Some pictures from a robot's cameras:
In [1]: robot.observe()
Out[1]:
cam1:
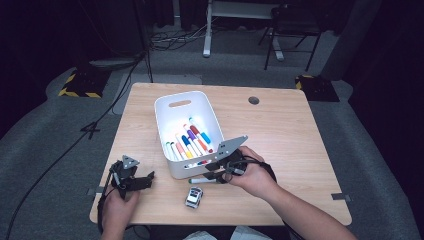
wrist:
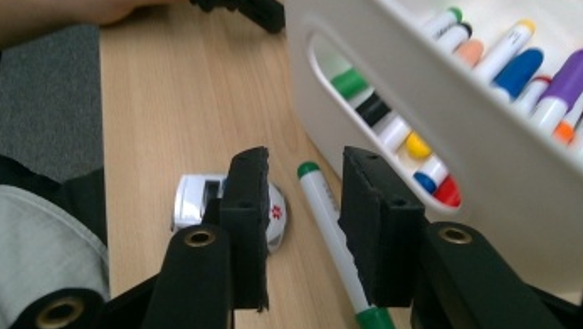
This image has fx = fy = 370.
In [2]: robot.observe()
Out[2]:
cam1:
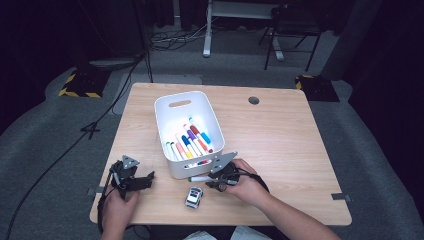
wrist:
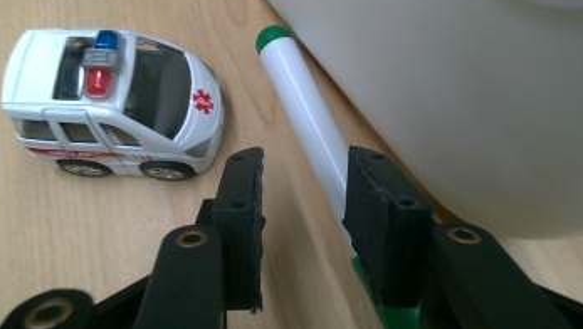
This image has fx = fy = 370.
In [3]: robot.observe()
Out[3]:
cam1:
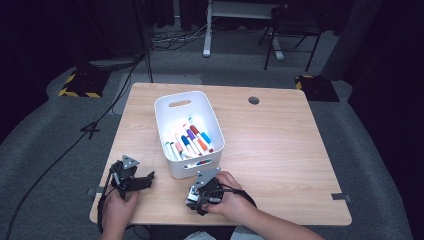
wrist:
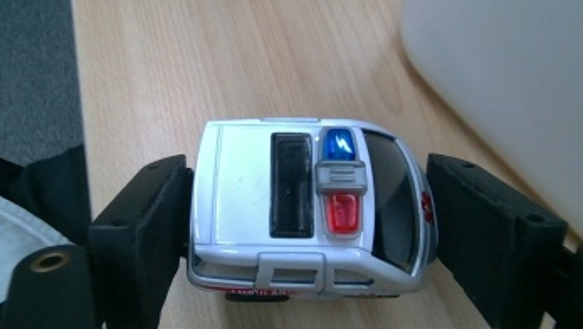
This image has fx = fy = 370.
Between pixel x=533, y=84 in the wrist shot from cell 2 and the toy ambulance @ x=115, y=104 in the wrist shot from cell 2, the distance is 3.8 inches.
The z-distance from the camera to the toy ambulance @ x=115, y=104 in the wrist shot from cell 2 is 3.8 inches.
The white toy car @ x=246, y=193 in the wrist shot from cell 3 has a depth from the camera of 3.3 inches.
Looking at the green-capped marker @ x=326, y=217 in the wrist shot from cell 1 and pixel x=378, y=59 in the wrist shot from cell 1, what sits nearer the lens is pixel x=378, y=59 in the wrist shot from cell 1.
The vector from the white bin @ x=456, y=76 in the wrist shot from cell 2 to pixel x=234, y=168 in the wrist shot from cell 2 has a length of 2.2 inches.
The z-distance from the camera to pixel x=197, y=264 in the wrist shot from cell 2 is 2.4 inches.
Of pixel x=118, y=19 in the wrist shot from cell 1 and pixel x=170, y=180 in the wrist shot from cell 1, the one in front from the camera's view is pixel x=170, y=180 in the wrist shot from cell 1.
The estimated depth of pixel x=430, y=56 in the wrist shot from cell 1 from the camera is 3.8 inches.
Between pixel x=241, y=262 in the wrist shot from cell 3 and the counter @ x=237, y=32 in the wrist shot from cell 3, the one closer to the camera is pixel x=241, y=262 in the wrist shot from cell 3.
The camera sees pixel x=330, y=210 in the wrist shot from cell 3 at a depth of 3.1 inches.
